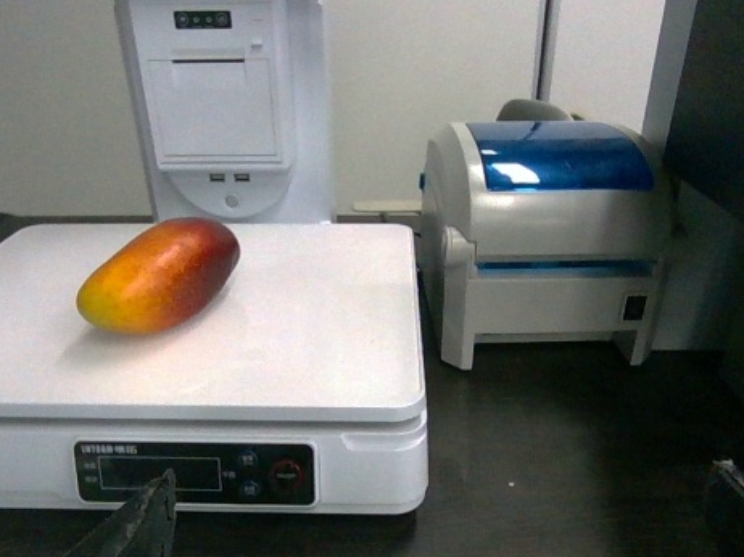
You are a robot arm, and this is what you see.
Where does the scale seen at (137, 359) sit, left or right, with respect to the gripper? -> left
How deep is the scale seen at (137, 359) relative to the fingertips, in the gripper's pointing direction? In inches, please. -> 9.8 inches
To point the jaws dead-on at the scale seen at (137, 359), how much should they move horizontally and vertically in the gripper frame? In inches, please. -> left 6.0 inches; down 5.0 inches
